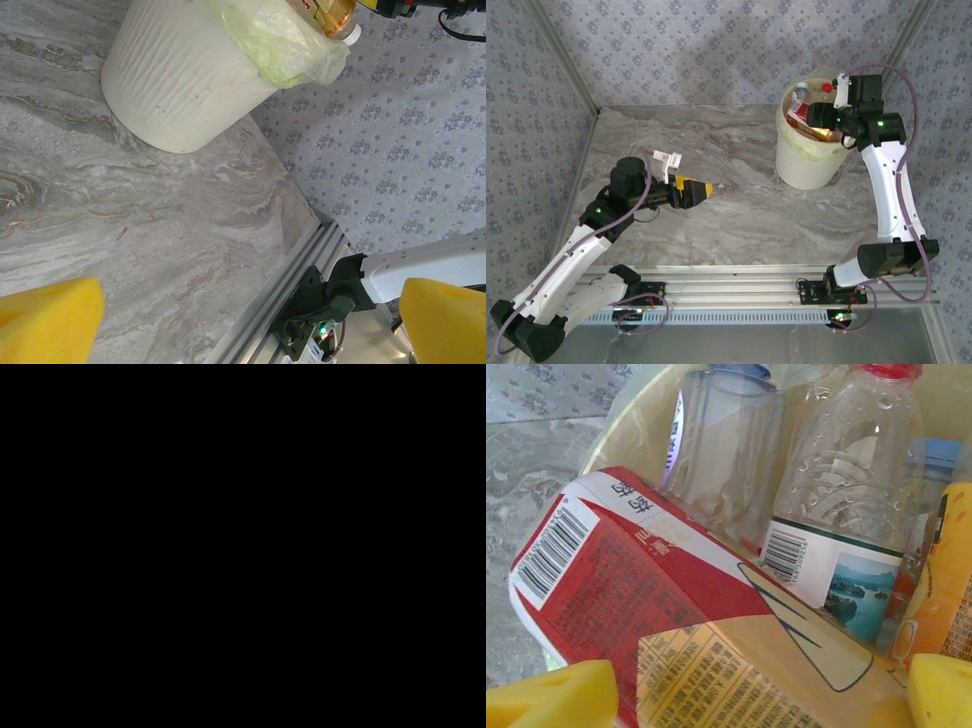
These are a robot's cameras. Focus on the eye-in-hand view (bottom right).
[request] With respect to the gripper, is the bin @ (635, 416) located on the left or on the right?
[reply] left
[request] What's the straight-line gap from fingertip to the blue-capped bottle @ (935, 452) (inches)?
[reply] 6.2
[request] Wrist camera view: which way, up or down, to aim the gripper at the bin @ (635, 416)?
[reply] up
